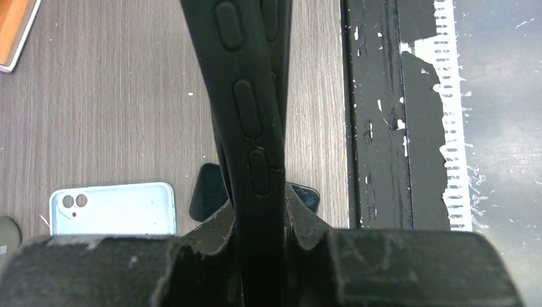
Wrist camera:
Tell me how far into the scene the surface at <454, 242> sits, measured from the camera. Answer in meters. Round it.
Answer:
It's roughly 0.03 meters from the lens.
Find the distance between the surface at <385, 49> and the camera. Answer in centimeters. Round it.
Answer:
It's about 34 centimeters away.
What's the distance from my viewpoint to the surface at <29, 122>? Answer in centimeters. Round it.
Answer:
I'd say 35 centimeters.
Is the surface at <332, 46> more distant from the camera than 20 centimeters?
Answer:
yes
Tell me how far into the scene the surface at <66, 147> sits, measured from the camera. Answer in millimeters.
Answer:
Maybe 348 millimeters.
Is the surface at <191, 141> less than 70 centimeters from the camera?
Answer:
yes
